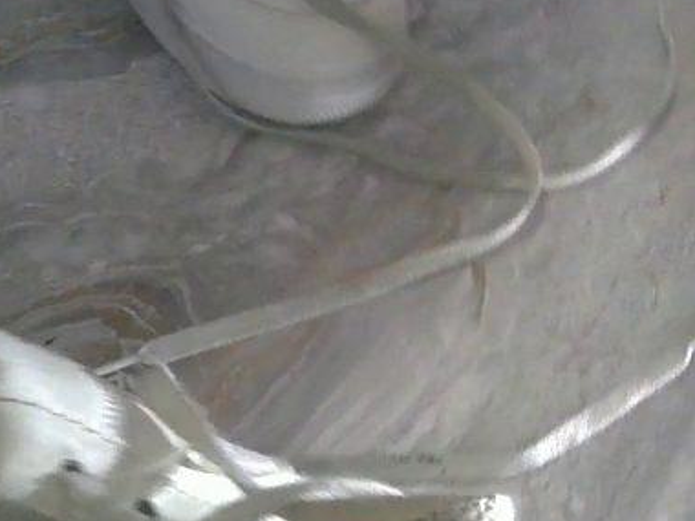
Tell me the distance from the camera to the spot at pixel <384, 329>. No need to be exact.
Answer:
24 centimeters
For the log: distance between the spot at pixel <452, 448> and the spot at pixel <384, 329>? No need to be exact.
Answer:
5 centimeters
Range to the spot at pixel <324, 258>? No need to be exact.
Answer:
25 centimeters
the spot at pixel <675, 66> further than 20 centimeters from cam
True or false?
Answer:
true
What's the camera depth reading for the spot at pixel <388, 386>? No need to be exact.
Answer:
23 centimeters
